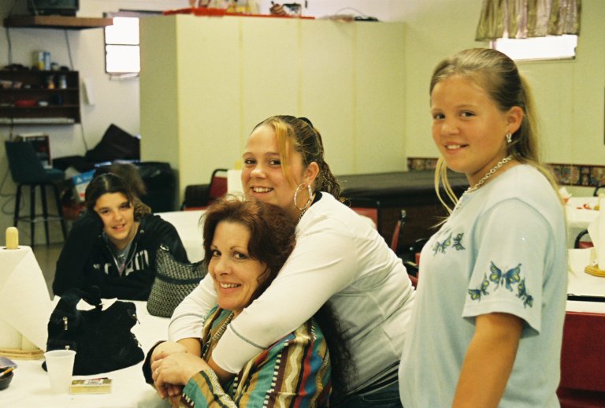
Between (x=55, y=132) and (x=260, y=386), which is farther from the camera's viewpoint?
(x=55, y=132)

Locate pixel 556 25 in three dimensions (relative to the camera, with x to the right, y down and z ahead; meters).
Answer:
(2.43, -1.71, 7.58)

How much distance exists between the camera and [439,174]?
1850 millimetres

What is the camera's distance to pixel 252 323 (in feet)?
6.40

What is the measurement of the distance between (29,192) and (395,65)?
16.0 feet

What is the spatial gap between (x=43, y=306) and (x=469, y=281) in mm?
1608

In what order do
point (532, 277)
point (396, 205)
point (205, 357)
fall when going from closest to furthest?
point (532, 277), point (205, 357), point (396, 205)

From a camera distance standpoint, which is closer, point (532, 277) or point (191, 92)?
point (532, 277)

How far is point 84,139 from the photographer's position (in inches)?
419

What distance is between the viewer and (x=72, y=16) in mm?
9773

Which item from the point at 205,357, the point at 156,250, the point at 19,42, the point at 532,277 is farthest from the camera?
the point at 19,42

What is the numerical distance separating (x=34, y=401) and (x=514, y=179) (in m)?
1.44

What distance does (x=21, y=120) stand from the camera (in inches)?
392

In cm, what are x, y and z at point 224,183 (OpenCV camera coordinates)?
(-80, -20, 805)

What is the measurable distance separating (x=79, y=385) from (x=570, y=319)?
1422mm

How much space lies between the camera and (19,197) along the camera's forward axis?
9.68 metres

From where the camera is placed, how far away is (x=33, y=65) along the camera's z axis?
1004 cm

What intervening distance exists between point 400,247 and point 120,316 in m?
3.94

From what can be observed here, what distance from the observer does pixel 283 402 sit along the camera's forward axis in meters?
1.90

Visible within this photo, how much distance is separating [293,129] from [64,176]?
7.98 m

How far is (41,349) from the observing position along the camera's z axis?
2535 millimetres

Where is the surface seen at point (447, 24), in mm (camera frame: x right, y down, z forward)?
(1663, -2062, 9117)

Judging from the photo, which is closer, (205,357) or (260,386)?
(260,386)
